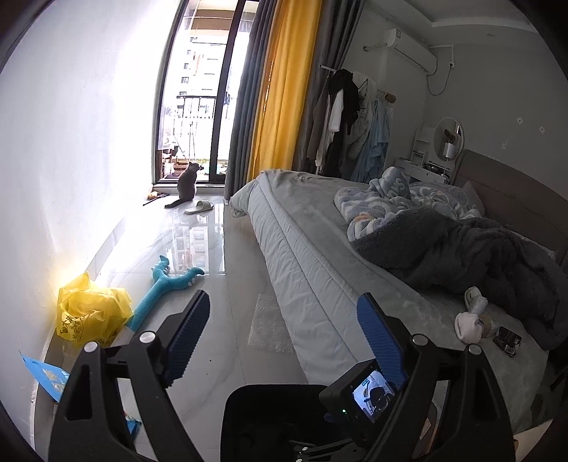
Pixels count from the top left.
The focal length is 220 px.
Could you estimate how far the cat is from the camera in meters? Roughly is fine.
Close to 1.7 metres.
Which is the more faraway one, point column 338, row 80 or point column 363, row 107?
I'd go with point column 363, row 107.
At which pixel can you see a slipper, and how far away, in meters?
column 199, row 206, 1.7 metres
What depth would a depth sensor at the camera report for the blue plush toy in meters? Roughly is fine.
0.8 metres from the camera.
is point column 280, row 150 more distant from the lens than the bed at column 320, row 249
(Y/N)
Y
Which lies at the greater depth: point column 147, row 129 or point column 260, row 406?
I think point column 147, row 129.
